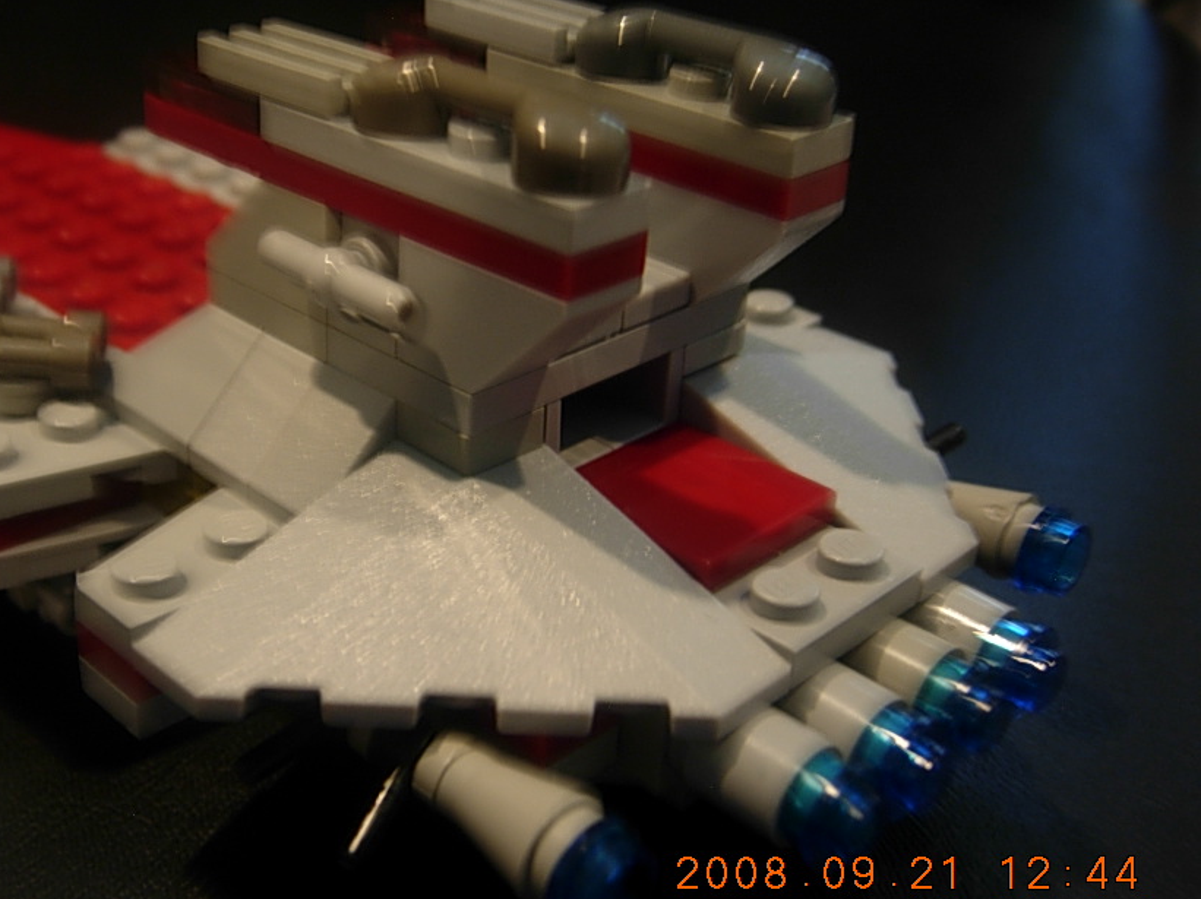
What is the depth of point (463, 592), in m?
0.100
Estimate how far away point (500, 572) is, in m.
0.100
